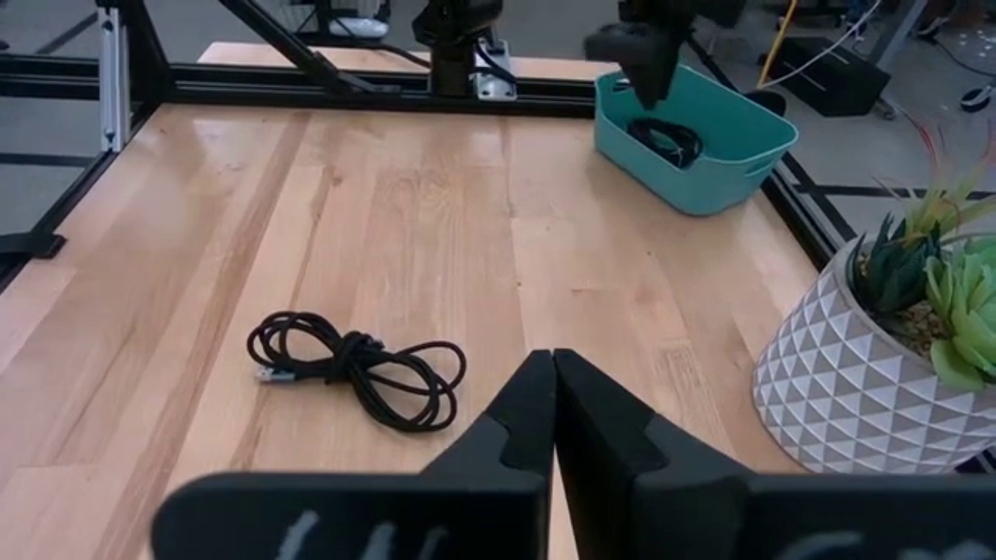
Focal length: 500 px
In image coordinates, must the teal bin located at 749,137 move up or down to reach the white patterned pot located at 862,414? down
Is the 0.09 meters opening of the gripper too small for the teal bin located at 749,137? yep
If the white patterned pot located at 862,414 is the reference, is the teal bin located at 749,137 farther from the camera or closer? farther
